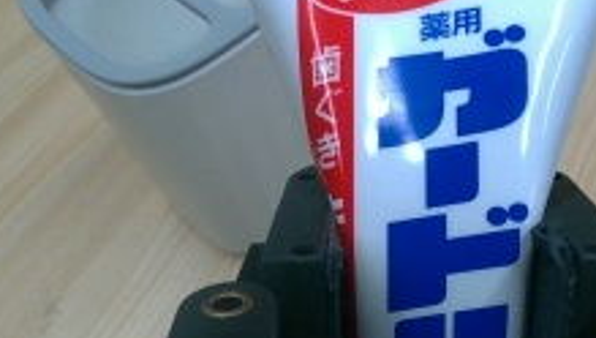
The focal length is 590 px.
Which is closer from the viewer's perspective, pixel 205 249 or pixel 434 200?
pixel 434 200

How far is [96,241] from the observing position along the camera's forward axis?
27.9cm

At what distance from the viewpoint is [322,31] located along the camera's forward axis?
87 mm

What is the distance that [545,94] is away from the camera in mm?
83

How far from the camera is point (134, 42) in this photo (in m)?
0.220

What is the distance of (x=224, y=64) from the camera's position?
175 mm

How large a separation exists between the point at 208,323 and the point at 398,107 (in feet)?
0.130

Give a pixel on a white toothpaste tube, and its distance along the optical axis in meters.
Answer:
(425, 173), 0.086 meters

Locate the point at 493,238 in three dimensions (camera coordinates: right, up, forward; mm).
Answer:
(30, -10, 85)

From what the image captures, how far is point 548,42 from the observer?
3.21 inches

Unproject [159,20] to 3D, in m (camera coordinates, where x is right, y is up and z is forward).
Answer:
(-0.046, 0.050, 0.215)

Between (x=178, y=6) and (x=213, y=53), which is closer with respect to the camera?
(x=213, y=53)

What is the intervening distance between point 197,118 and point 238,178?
0.125ft

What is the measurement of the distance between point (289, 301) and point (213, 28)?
4.47 inches

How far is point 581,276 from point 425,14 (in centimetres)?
4.2

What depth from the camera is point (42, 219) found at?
0.291 meters

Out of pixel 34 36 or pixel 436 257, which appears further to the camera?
pixel 34 36

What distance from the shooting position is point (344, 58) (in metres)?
0.086
